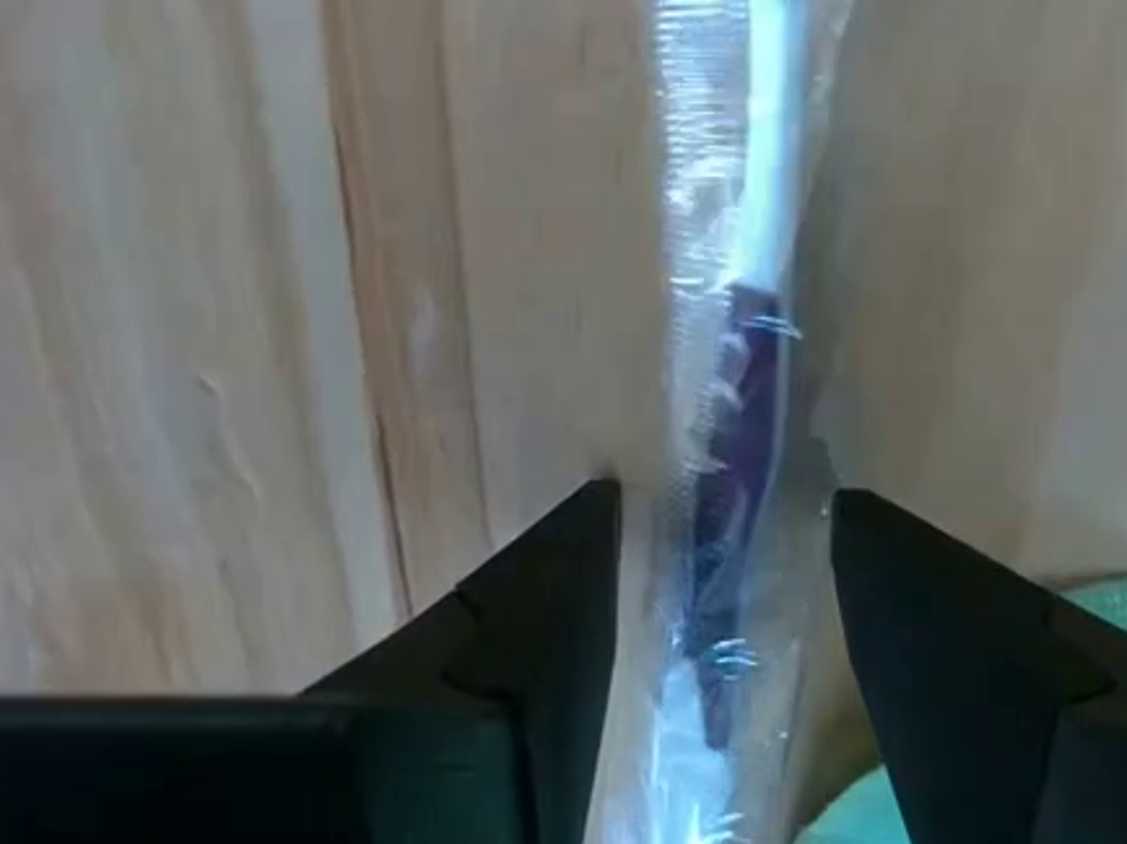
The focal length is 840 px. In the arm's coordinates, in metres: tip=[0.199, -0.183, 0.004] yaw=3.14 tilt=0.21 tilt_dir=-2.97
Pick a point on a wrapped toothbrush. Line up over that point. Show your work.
Wrapped toothbrush: pixel (725, 411)
Spot straight below the gripper: (721, 533)
Error right in the image ≈ -0.001 m
Error up in the image ≈ 0.018 m
Image right, in the arm's axes = (cos(yaw), sin(yaw)) = (cos(3.14), sin(3.14)) = (-1.000, 0.002)
Image up, in the arm's axes = (-sin(yaw), cos(yaw)) = (-0.002, -1.000)
Move = error right · image right + error up · image up = -0.001 · (-1.000, 0.002) + 0.018 · (-0.002, -1.000) = (0.001, -0.018) m
Goal = tip + move = (0.199, -0.183) + (0.001, -0.018) = (0.200, -0.201) m
Distance to move = √(0.001² + (-0.018)²) = 0.018 m
Lined up already (within 0.02 m)? 0.018 < 0.02, so yes
